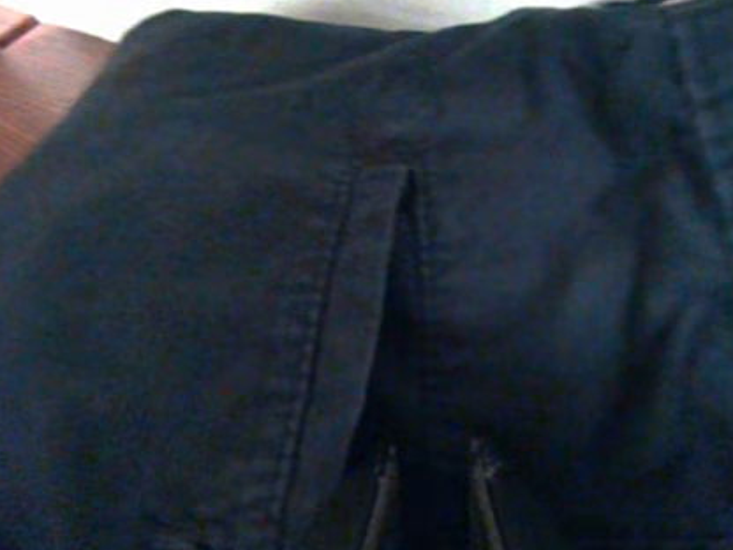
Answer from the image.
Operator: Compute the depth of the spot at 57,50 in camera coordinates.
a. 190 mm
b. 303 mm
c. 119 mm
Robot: b
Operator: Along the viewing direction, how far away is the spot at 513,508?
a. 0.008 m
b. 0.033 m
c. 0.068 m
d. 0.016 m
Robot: c
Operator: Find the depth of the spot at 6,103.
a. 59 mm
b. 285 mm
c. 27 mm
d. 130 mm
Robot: b
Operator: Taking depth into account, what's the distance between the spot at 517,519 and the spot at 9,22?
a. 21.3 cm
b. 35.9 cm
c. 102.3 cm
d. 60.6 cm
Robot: b
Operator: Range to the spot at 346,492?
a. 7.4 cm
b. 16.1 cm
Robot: a
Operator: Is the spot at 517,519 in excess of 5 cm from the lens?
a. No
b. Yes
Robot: b
